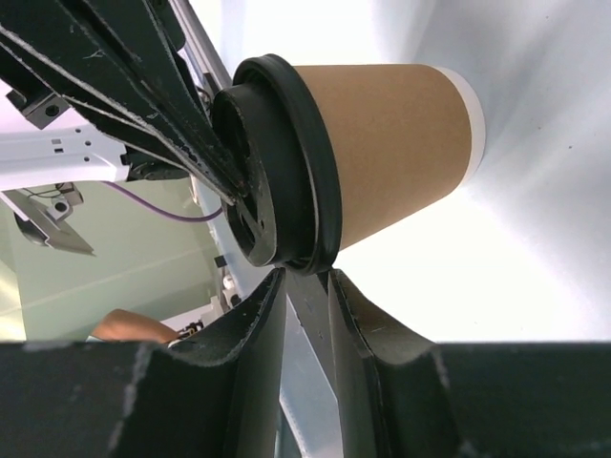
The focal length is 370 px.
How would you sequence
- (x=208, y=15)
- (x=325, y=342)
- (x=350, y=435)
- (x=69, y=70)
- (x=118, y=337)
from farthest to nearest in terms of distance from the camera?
1. (x=118, y=337)
2. (x=208, y=15)
3. (x=325, y=342)
4. (x=69, y=70)
5. (x=350, y=435)

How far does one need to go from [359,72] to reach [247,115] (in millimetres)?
49

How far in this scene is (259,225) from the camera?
0.497 ft

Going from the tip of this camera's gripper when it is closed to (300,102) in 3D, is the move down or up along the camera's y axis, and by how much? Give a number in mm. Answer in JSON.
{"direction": "up", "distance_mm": 59}

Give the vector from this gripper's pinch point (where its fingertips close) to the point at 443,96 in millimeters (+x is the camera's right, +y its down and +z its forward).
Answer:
(58, -74, 8)

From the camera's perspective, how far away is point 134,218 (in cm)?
167.8

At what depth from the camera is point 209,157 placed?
0.146 metres

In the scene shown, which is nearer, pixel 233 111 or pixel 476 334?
pixel 233 111

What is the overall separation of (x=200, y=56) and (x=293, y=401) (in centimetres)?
60.8

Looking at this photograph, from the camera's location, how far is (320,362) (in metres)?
0.465

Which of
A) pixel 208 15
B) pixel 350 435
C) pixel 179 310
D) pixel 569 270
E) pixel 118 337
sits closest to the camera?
pixel 350 435

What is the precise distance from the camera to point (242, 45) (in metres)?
0.401

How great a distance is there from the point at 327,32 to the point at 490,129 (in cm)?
14.1

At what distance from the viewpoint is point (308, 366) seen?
1.707 ft

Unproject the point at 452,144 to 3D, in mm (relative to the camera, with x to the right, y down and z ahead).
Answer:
(61, -37, 159)

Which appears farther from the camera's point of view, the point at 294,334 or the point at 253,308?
the point at 294,334

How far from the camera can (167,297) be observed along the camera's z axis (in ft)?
6.503

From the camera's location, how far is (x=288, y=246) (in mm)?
140

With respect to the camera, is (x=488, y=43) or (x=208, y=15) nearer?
(x=488, y=43)

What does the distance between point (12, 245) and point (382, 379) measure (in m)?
1.913

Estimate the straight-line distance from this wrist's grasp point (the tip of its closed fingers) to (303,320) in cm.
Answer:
34.5

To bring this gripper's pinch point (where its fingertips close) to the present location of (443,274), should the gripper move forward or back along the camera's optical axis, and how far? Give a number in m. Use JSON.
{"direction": "forward", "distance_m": 0.067}

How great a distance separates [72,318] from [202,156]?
6.686 ft

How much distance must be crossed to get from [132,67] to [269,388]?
0.115 m

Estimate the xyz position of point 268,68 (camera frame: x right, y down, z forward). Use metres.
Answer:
(-0.014, -0.056, 0.128)

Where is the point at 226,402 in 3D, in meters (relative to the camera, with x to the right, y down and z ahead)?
(-0.012, 0.024, 0.053)

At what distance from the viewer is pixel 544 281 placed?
159mm
